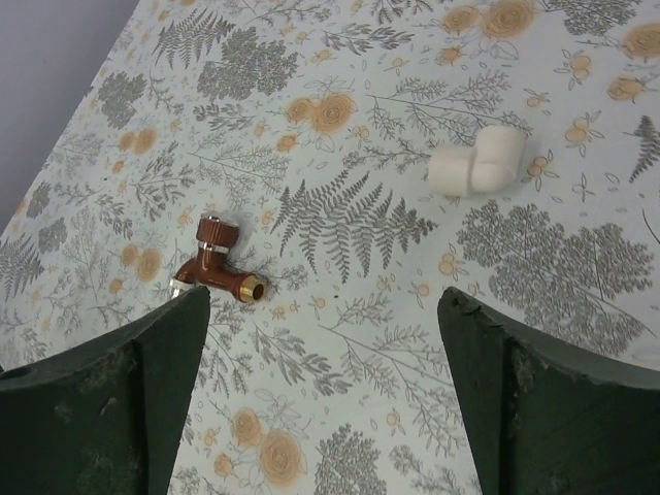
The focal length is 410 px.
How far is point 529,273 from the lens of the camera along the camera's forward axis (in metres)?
0.28

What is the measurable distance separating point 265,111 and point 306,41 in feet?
0.30

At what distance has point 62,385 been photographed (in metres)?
0.07

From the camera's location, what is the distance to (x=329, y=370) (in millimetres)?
324

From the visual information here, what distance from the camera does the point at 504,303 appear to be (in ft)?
0.91

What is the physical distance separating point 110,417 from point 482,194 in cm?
28.8

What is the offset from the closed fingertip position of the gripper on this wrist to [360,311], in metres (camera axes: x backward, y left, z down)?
(-0.176, -0.028, 0.033)

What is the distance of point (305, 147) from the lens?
40.1cm

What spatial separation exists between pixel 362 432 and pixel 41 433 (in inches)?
10.54

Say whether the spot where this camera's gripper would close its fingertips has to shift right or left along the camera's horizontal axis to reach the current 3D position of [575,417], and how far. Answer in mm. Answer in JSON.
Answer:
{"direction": "right", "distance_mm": 45}

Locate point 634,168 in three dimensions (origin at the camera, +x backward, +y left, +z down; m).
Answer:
(-0.266, -0.204, -0.053)

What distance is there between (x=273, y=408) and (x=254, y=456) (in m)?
0.04

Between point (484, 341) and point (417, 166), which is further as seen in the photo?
point (417, 166)

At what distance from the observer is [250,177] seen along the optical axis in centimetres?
42.4

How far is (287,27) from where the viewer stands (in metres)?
0.47

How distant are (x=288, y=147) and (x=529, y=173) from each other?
0.23 metres

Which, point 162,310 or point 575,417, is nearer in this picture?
point 575,417

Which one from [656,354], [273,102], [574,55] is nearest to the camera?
[656,354]

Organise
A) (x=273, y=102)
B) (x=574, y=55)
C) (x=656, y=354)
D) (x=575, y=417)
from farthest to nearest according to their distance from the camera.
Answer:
(x=273, y=102) → (x=574, y=55) → (x=656, y=354) → (x=575, y=417)

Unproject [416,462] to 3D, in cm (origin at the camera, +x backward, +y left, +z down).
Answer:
(-27.5, -6.0, 14.7)

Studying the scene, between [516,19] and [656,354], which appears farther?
[516,19]

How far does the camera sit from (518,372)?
89 millimetres

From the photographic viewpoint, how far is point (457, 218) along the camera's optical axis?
31.1 cm

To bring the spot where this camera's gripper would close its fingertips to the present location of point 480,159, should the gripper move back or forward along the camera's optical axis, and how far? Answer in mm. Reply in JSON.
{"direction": "forward", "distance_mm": 131}

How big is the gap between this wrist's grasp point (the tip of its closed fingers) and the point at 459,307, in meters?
0.05

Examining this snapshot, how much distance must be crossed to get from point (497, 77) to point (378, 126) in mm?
105

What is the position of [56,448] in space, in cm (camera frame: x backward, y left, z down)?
(-6.6, 4.5, 3.3)
